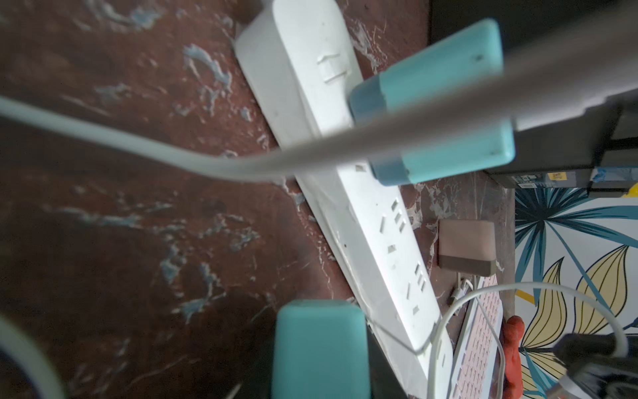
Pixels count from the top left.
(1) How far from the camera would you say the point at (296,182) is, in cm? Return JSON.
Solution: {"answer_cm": 10.5}
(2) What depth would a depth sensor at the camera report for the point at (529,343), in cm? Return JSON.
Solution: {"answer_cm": 52.8}
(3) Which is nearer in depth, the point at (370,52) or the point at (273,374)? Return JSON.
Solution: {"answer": "point at (273,374)"}
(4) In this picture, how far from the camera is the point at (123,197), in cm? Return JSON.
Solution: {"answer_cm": 6.5}
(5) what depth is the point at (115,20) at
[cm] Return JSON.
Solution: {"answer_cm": 6.4}
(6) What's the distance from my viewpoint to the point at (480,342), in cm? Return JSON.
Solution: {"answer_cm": 29.4}
